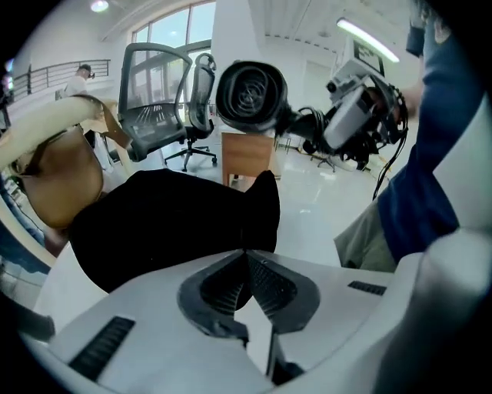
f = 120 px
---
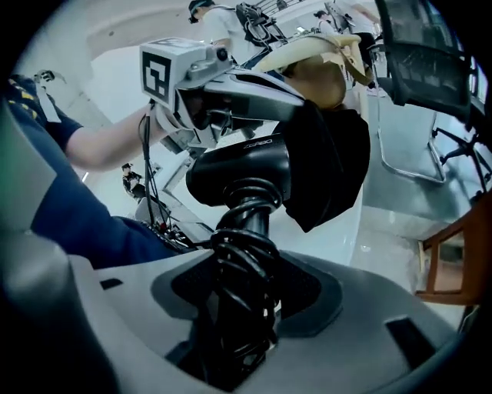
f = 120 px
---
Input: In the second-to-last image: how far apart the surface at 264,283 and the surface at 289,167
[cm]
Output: Around 228.6 cm.
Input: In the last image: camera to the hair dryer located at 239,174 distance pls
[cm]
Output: 11.4 cm from the camera.
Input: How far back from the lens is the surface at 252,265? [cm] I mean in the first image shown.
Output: Estimated at 9.2 cm.
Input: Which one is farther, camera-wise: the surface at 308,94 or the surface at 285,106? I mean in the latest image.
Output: The farther one is the surface at 308,94.
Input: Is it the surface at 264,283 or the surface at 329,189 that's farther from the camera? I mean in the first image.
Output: The surface at 329,189 is the more distant one.
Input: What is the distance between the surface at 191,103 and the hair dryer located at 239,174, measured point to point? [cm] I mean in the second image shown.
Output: ~9.7 cm
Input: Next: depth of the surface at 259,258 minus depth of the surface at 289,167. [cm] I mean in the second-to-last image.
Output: Approximately -201.8 cm.
